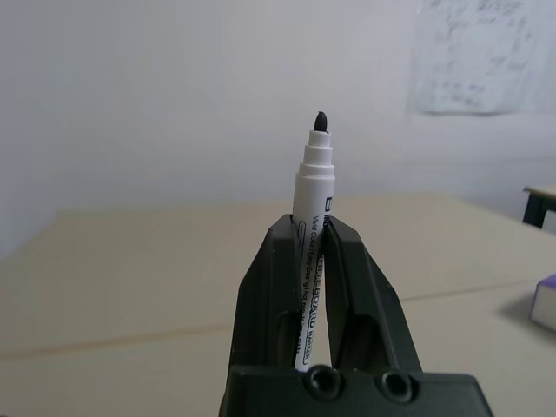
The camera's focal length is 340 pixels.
1. Pixel [117, 194] vs pixel [354, 187], which is nearer the lens?
Pixel [117, 194]
2. Is pixel [104, 233] at less than 100 centimeters from the camera? Answer yes or no.
Yes
3. Checking: how far is pixel [25, 194] from my camera right now? Roughly is fine.
89 centimeters
